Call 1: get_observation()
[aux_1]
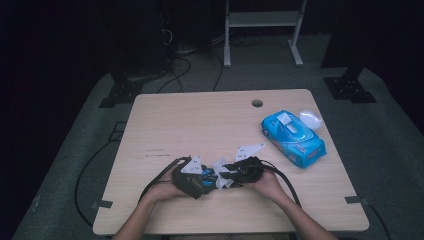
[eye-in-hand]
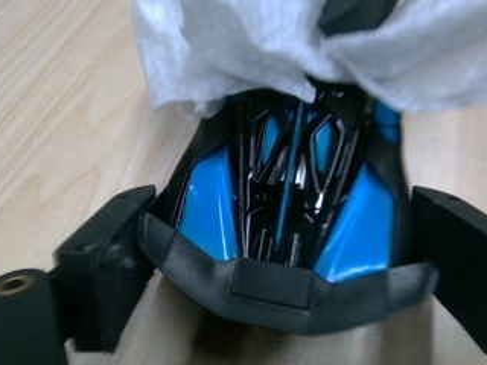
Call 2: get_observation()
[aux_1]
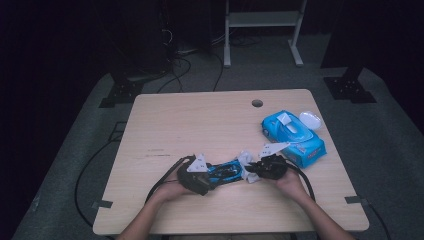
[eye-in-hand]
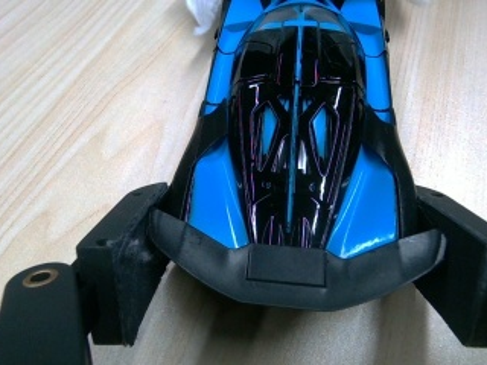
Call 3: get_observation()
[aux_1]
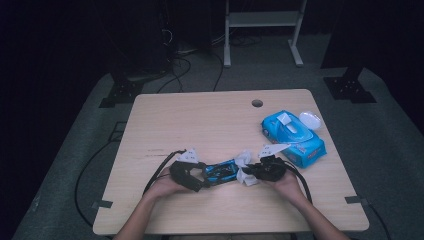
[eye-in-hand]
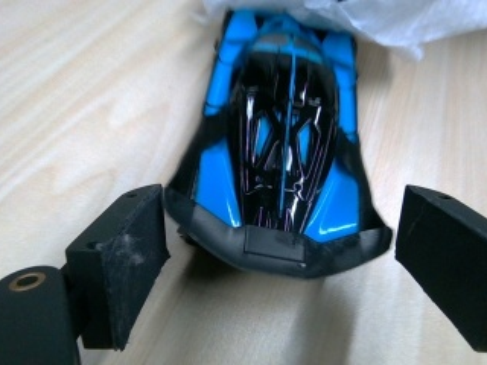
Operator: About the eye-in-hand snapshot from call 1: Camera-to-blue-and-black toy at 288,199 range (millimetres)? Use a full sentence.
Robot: From where the picture was taken, the blue-and-black toy at 288,199 is about 81 mm away.
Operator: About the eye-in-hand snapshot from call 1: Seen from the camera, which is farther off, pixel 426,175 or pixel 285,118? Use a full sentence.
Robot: For pixel 426,175 versus pixel 285,118, the deeper object is pixel 426,175.
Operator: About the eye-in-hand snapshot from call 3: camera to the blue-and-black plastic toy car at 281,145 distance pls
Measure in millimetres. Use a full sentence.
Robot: The blue-and-black plastic toy car at 281,145 has a depth from the camera of 97 mm.
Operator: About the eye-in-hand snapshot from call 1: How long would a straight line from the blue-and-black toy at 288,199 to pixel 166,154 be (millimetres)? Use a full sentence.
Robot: Between the blue-and-black toy at 288,199 and pixel 166,154, the distance is 66 mm.
